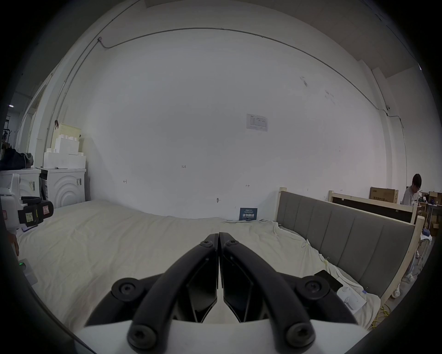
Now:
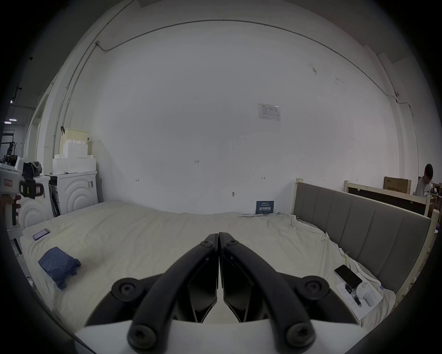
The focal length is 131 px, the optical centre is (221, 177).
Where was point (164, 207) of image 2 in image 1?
[149, 210]
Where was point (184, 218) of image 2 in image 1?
[168, 221]
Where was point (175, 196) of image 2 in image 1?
[160, 199]
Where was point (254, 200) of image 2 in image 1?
[238, 206]
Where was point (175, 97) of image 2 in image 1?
[167, 102]
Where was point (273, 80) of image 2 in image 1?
[263, 92]
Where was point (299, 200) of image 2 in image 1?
[282, 208]
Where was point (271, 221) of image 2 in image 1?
[253, 228]
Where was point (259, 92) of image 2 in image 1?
[248, 102]
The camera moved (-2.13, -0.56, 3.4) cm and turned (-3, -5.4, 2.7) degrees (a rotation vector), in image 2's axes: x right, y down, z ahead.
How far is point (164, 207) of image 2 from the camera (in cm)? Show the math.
In image 1: (149, 210)
Lens distortion: too large to triangulate
Depth by eye ~ 119.0 cm
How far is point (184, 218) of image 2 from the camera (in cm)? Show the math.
In image 1: (168, 221)
Lens distortion: too large to triangulate
Depth by eye ~ 98.0 cm
